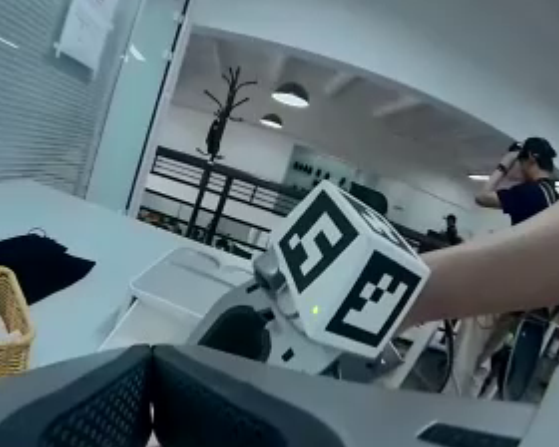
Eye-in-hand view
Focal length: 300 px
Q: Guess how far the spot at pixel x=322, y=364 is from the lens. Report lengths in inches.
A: 7.4
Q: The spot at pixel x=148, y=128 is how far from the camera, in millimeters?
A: 2103
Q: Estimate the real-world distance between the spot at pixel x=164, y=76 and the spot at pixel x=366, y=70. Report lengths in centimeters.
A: 164.8
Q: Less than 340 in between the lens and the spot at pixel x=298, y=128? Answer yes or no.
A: yes
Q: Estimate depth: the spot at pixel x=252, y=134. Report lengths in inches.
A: 162.2
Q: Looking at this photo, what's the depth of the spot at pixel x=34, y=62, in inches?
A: 25.1
